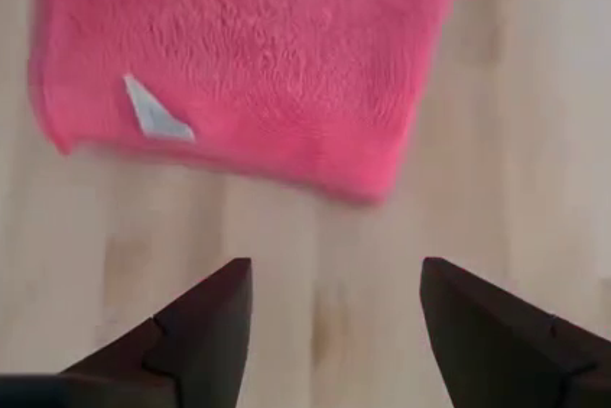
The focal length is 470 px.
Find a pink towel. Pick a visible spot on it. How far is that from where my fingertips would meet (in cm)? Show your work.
Where the fingertips would meet: pixel (345, 275), depth ~ 10.9 cm
Pink towel: pixel (260, 49), depth ~ 21.9 cm
Ahead = object depth - fingertip depth = 21.9 - 10.9 = 11.0 cm
Right of the fingertips ~ -2.9 cm
Down from the fingertips ~ -8.6 cm
Distance = sqrt(ahead**2 + right**2 + down**2) = sqrt(11.0**2 + (-2.9)**2 + (-8.6)**2) = 14.3 cm
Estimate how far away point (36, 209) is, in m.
0.20
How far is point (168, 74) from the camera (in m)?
0.22
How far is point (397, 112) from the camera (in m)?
0.22
